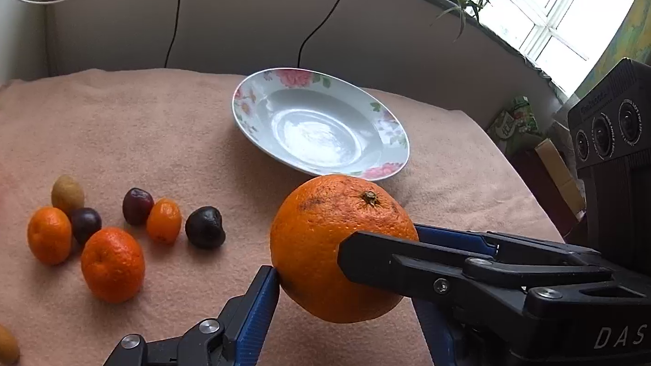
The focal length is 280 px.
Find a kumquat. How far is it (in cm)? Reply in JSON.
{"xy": [164, 221], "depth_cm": 14.9}
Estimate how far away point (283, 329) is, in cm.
15.1
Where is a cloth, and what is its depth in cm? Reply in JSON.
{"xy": [120, 121], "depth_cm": 19.5}
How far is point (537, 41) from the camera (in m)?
1.492
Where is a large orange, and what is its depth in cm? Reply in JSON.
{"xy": [332, 247], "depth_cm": 10.6}
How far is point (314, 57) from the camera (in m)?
0.473
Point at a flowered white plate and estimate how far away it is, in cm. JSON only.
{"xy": [321, 124], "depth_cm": 29.7}
